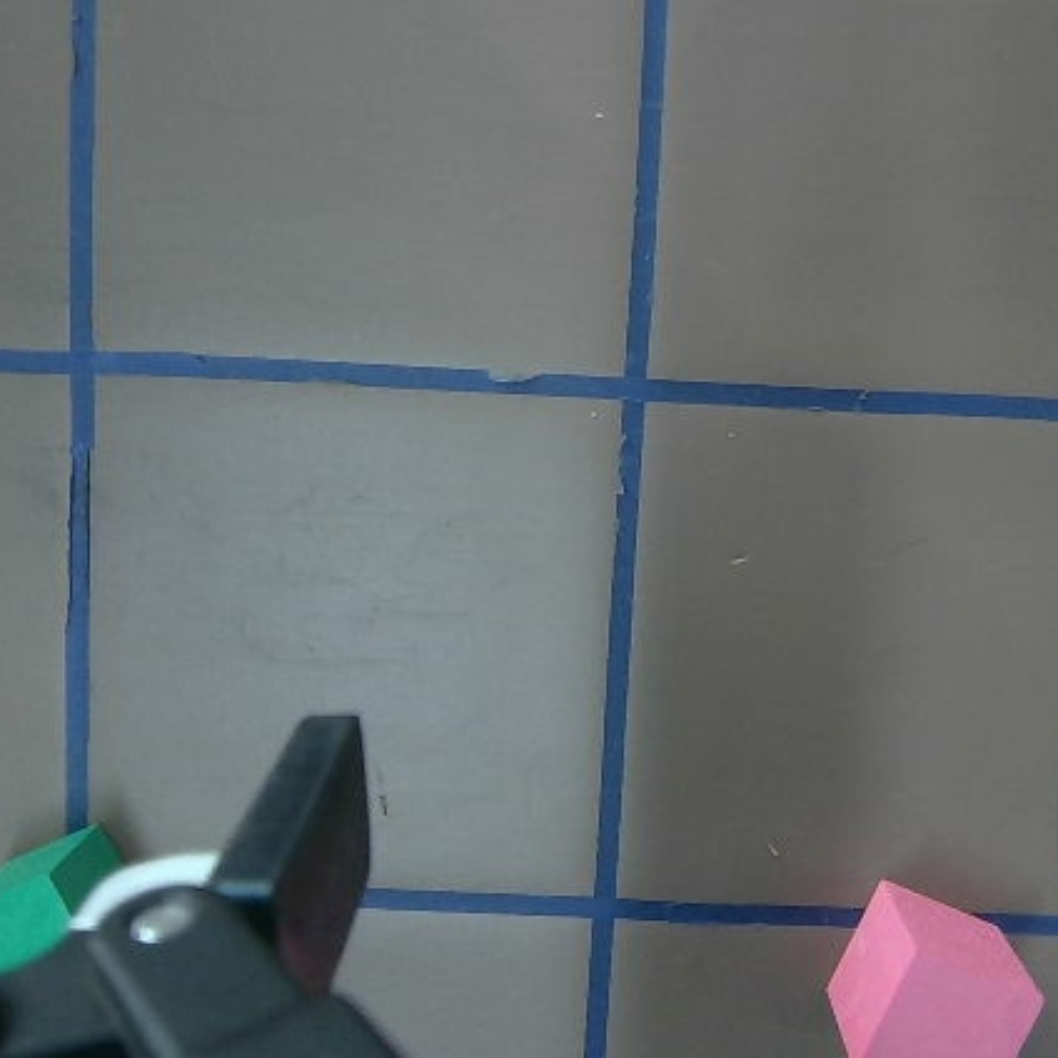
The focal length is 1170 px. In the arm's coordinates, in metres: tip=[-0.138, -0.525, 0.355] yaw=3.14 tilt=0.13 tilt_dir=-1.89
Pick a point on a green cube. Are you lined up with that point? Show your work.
Green cube: at (23, 907)
Going straight down, the gripper lands at: (643, 477)
Offset right in the picture ≈ -0.254 m
Offset up in the picture ≈ -0.163 m
Picture right, in the arm's axes = (cos(yaw), sin(yaw)) = (cos(3.14), sin(3.14)) = (-1.000, 0.002)
Picture up, in the arm's axes = (-sin(yaw), cos(yaw)) = (-0.002, -1.000)
Move = offset right × picture right + offset up × picture up = -0.254 × (-1.000, 0.002) + (-0.163) × (-0.002, -1.000) = (0.254, 0.162) m
Target = tip + move = (-0.138, -0.525) + (0.254, 0.162) = (0.116, -0.363) m
Length of the move = √(0.254² + 0.162²) = 0.301 m
Lined up (within 0.02 m)? 0.301 ≥ 0.02, so no
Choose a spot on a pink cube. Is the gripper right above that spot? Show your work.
Pink cube: at (926, 984)
Going straight down, the gripper lands at: (643, 477)
Offset right in the picture ≈ 0.110 m
Offset up in the picture ≈ -0.203 m
Picture right, in the arm's axes = (cos(yaw), sin(yaw)) = (cos(3.14), sin(3.14)) = (-1.000, 0.002)
Picture up, in the arm's axes = (-sin(yaw), cos(yaw)) = (-0.002, -1.000)
Move = offset right × picture right + offset up × picture up = 0.110 × (-1.000, 0.002) + (-0.203) × (-0.002, -1.000) = (-0.110, 0.203) m
Target = tip + move = (-0.138, -0.525) + (-0.110, 0.203) = (-0.248, -0.322) m
Length of the move = √((-0.110)² + 0.203²) = 0.231 m
Lined up (within 0.02 m)? 0.231 ≥ 0.02, so no
